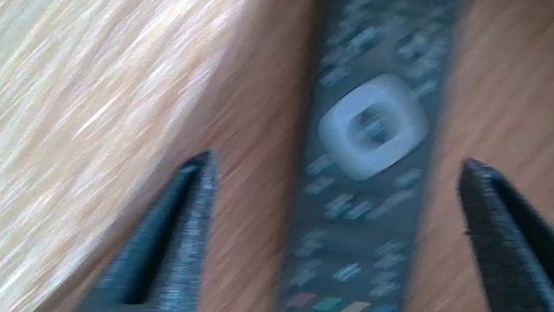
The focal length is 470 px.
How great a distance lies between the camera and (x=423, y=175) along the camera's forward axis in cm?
16.4

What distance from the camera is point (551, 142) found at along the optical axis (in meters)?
0.178

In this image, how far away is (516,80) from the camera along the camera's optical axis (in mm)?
177

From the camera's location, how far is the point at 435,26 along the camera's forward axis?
16.1 cm

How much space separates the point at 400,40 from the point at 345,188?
0.055 m

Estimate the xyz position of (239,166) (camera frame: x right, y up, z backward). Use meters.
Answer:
(-0.014, -0.004, -0.185)

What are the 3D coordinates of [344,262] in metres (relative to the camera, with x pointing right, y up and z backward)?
(0.025, -0.039, -0.167)

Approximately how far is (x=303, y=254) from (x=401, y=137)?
55 millimetres

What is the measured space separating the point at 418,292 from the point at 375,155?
0.207 feet

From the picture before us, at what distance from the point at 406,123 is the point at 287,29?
5.8 centimetres

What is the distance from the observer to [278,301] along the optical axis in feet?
0.553

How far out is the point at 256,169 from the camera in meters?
0.185

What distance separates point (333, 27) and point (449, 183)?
7.5 cm

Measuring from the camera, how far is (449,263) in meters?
0.183

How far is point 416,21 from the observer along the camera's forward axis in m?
0.161

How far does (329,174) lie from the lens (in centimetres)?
16.6

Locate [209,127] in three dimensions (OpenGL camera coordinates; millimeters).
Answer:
(-26, 11, -185)

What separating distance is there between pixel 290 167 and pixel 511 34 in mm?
99
